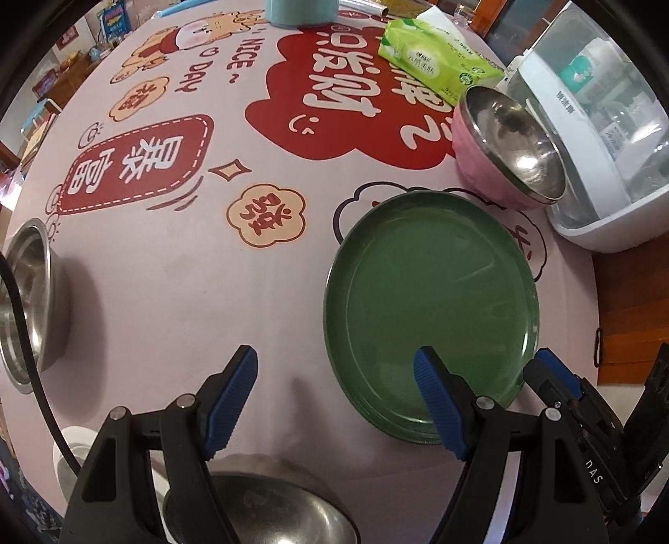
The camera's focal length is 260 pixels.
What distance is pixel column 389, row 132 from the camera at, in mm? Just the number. 200
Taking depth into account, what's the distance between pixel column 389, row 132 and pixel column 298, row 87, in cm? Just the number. 10.4
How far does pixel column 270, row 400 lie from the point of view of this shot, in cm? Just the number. 14.9
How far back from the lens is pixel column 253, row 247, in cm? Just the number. 16.7
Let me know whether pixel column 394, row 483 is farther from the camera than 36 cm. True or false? false
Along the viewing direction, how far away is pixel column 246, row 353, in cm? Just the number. 10.6
